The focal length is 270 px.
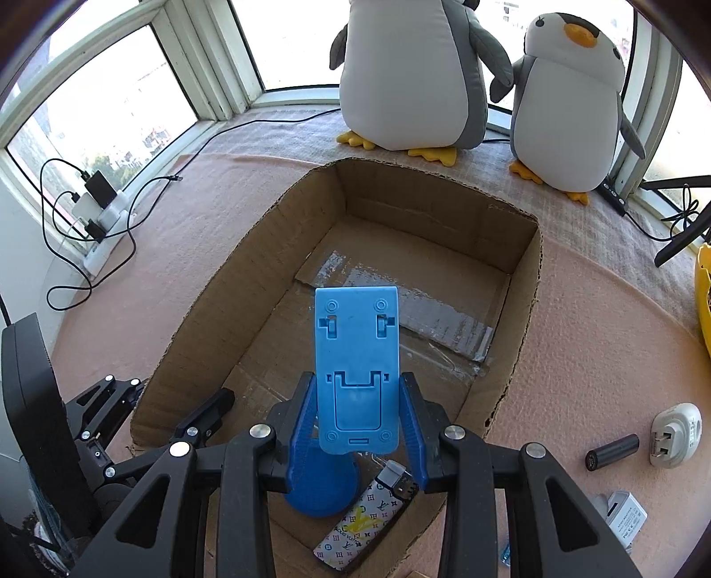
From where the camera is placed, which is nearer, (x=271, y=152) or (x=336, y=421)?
(x=336, y=421)

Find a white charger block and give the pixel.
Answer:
(625, 518)

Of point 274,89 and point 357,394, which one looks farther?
point 274,89

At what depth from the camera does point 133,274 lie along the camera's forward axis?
0.278 meters

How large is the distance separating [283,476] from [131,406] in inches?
6.41

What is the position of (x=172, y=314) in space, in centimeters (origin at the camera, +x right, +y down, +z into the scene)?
(-18.7, 0.5, 23.3)

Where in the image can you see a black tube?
[612, 452]

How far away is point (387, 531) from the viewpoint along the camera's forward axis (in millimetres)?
124

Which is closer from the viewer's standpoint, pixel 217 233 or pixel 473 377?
pixel 473 377

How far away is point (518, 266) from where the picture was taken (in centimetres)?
16.7

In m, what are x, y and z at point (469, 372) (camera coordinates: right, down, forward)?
(0.073, 0.041, 0.165)

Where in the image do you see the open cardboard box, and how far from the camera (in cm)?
[531, 284], 12.4 cm

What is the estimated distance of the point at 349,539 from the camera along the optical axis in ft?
0.389

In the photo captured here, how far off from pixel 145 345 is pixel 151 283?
0.081m

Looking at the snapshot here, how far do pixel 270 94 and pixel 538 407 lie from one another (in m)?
0.660

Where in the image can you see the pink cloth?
(600, 338)

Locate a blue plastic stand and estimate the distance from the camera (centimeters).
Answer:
[357,369], 11.4 centimeters

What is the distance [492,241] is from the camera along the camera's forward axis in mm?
174

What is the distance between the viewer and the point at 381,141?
275 millimetres

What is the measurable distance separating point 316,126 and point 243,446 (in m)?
0.425

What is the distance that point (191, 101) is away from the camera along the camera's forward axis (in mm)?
382

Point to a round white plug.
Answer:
(676, 434)

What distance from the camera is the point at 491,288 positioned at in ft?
0.608
